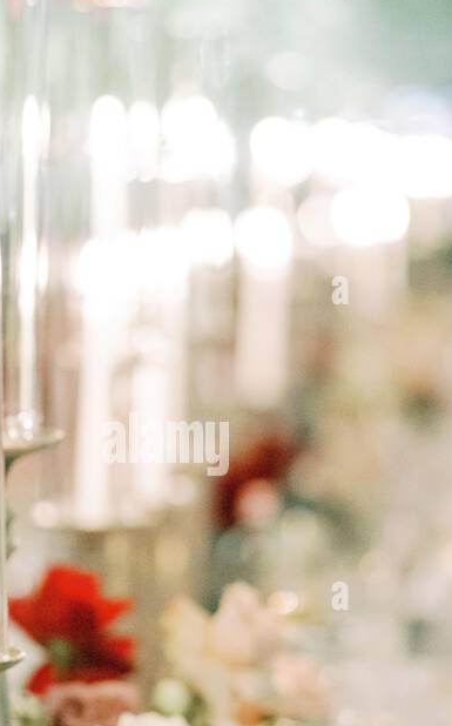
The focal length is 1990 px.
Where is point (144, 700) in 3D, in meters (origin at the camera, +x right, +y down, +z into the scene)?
(-0.09, 0.37, 2.18)

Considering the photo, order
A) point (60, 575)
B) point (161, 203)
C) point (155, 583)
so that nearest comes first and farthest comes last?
point (60, 575) < point (155, 583) < point (161, 203)

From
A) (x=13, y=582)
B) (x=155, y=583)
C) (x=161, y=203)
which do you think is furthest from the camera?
(x=161, y=203)

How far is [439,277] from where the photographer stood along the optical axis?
9396 millimetres

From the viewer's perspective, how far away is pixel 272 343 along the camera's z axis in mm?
7143

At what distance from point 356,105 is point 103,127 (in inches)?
218

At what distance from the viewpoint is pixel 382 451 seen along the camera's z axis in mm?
6263

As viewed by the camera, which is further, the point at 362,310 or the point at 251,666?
the point at 362,310

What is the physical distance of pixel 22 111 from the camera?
1743 millimetres

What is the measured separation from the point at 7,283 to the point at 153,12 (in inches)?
40.1

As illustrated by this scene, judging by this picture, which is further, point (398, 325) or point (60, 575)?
point (398, 325)

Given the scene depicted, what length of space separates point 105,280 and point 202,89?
63cm

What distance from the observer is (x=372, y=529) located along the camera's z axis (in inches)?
218

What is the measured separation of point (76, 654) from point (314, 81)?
6.17 m

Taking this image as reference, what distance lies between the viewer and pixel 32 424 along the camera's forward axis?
5.73 feet

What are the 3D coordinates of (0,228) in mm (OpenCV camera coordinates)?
(-191, -114, 1693)

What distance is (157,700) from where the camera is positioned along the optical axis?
199 cm

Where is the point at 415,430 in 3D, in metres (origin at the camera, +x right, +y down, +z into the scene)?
(0.63, 0.23, 6.65)

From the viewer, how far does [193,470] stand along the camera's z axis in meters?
4.64

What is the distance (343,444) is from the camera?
21.7 ft

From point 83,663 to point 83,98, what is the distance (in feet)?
2.93

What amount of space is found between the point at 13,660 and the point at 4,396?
1.15 ft

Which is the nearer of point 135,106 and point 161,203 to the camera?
point 135,106
